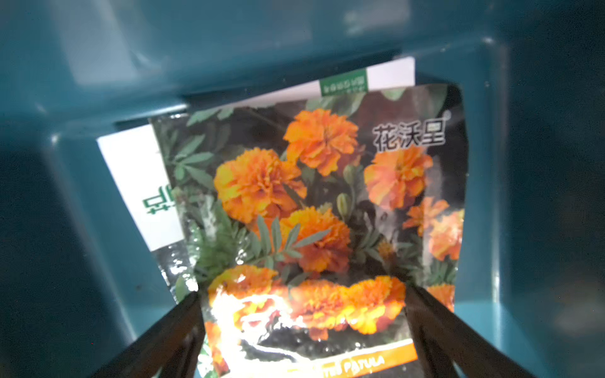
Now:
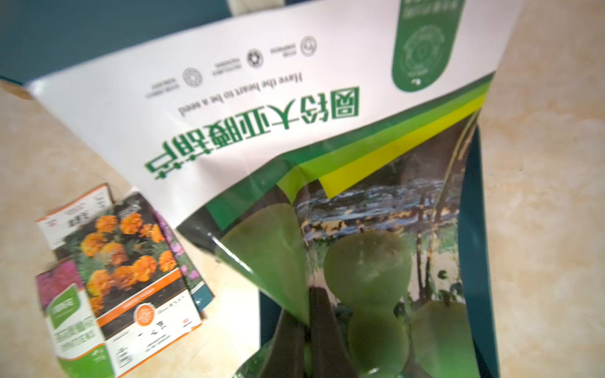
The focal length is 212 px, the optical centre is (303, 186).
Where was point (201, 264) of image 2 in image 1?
out of view
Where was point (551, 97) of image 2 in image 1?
out of view
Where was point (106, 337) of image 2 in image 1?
out of view
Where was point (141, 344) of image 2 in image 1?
out of view
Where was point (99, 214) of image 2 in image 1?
out of view
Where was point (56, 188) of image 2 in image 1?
out of view
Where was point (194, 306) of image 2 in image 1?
out of view
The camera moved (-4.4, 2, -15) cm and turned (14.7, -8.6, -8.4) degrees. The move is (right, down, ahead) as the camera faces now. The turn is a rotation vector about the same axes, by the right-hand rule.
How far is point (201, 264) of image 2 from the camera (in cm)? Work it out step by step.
Match in image 1: out of view, so can't triangulate
Depth by eye ≈ 26.1 cm
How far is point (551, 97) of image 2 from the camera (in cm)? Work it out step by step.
Match in image 1: out of view, so can't triangulate
Depth by eye ≈ 20.9 cm
